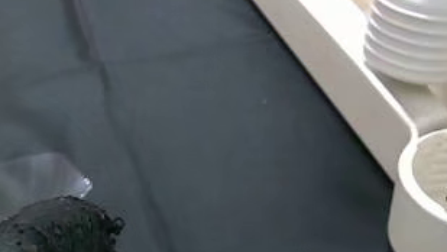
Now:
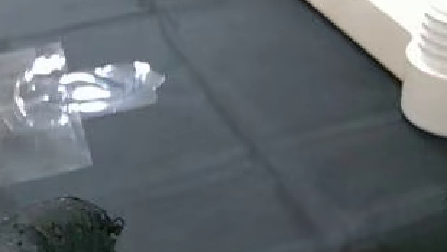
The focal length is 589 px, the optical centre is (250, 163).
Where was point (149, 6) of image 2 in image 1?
[93, 56]
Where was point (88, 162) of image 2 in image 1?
out of view
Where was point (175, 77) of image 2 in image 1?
[110, 181]
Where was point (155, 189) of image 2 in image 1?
out of view
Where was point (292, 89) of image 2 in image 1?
[268, 212]
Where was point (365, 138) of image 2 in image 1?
out of view
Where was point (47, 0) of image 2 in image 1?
out of view
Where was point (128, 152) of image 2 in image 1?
out of view
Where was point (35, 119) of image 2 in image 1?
out of view
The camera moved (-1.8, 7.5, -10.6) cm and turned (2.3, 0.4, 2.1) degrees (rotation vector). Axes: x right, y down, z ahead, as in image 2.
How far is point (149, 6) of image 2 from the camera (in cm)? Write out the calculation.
In image 1: (93, 56)
Lens distortion: small
Corrected for the turn = (93, 56) rotated by (-2.3, -0.4, -2.1) degrees = (86, 86)
Parallax in y = 86 − 6 = 80 px
Pixels from centre = 86 − 163 = -77 px
Depth = (focal length × move down − pixels from centre × move ahead) / parallax = (589 × 7.5 − (-77) × (-10.6)) / 80 = (4417.5 − 816.2) / 80 = 3601.3 / 80 = 45.0 cm
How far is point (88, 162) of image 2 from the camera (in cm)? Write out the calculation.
In image 1: out of view, so can't triangulate
Estimated depth ≈ 29.7 cm
